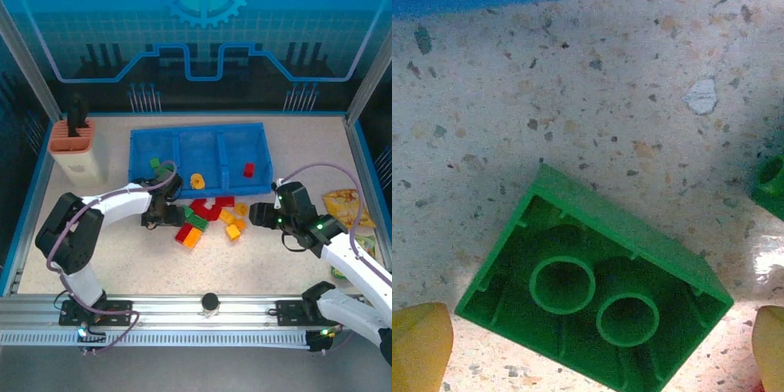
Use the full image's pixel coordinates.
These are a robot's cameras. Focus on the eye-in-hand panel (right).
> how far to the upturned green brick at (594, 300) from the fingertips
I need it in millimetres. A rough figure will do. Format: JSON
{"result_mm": 14}
